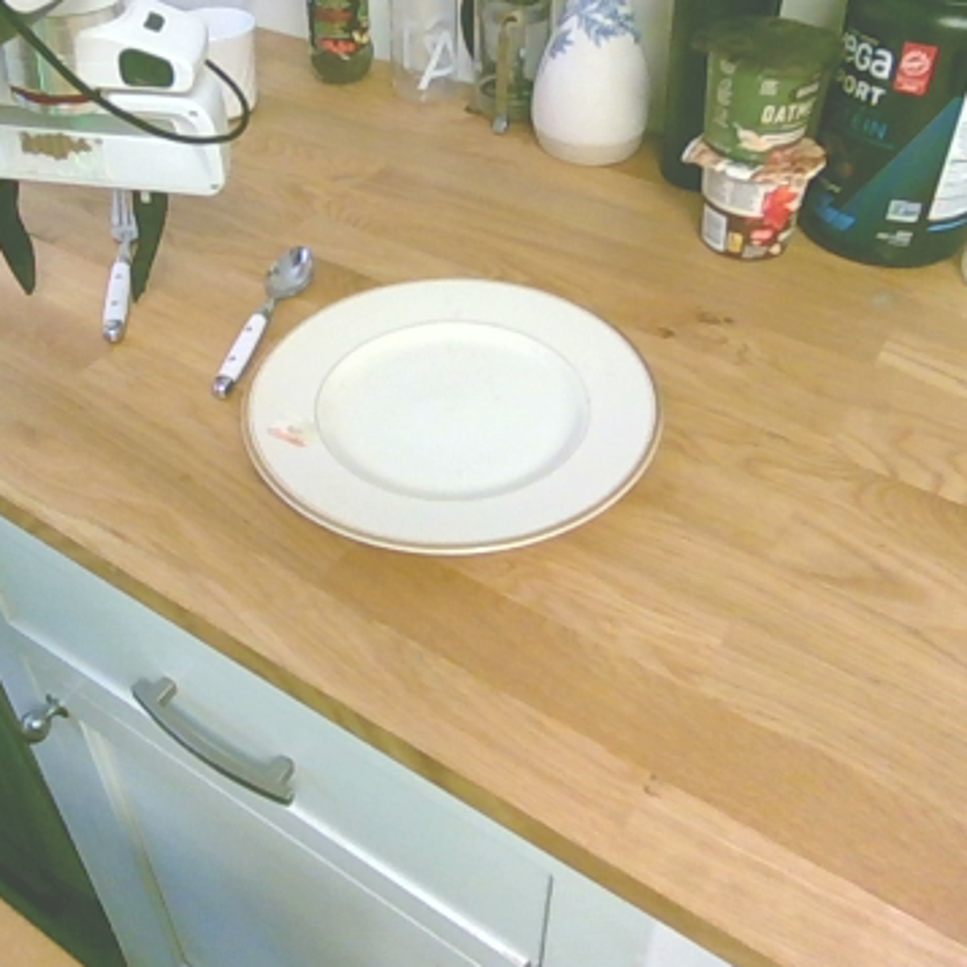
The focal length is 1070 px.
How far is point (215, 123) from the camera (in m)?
0.66
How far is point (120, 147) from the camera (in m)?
0.67
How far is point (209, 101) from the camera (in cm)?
65.4
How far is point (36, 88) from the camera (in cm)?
61.2
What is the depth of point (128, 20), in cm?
62.5
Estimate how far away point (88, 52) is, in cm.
60.4
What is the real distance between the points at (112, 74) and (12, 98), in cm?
7.5
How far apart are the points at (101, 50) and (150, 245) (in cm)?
15.1
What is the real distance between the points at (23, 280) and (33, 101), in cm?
15.2
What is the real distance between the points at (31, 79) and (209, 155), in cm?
11.1
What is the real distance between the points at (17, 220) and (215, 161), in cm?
15.0
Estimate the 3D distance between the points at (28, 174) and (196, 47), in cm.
14.0
